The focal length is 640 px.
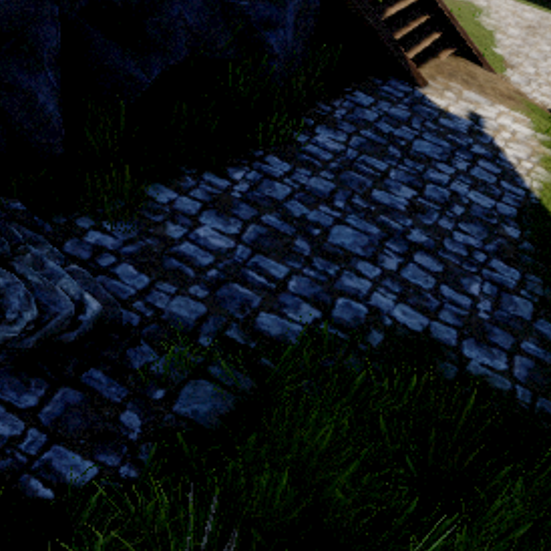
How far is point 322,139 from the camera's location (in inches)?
329

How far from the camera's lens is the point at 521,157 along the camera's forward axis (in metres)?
9.31

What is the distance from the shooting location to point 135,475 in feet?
13.0

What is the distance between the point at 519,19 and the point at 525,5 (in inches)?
99.1

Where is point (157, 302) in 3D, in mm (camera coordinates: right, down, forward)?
(-991, 259, 5299)

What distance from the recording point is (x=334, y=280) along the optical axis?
20.0 feet

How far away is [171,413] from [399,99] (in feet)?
23.1

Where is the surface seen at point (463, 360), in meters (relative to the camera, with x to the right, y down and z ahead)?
(1.61, 0.78, 5.61)

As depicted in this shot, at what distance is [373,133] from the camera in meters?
8.82

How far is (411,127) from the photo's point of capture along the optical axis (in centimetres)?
925

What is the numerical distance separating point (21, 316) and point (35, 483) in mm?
1030

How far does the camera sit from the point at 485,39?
20.9m

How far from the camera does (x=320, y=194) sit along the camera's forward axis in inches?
287

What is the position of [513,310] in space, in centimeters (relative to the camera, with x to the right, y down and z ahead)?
(231, 39, 640)

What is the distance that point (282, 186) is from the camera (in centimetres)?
724
